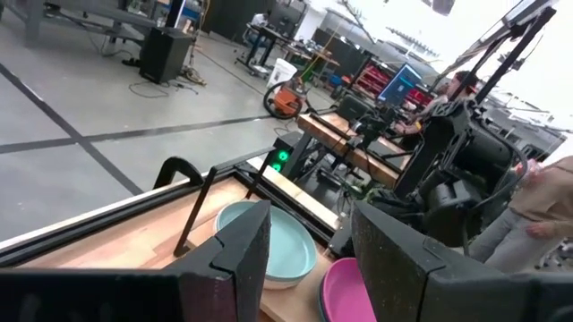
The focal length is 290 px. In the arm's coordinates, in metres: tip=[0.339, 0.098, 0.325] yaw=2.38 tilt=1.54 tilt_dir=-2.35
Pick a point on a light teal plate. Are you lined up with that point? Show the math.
Light teal plate: at (291, 264)
Where the gripper would land if it went straight down: below the image
Gap right in the image ~ 0.128 m
Gap up in the image ~ 0.302 m
Image right, in the arm's axes = (cos(yaw), sin(yaw)) = (cos(2.38), sin(2.38)) = (-0.724, 0.690)
Image up, in the arm's axes = (-sin(yaw), cos(yaw)) = (-0.690, -0.724)
Move = gap right * image right + gap up * image up = 0.128 * (-0.724, 0.690) + 0.302 * (-0.690, -0.724) = (-0.301, -0.130) m
Goal = tip + move = (0.339, 0.098) + (-0.301, -0.130) = (0.038, -0.032) m
Length of the move = sqrt((-0.301)**2 + (-0.130)**2) = 0.328 m
Lined up (within 0.02 m)? 0.328 >= 0.02, so no
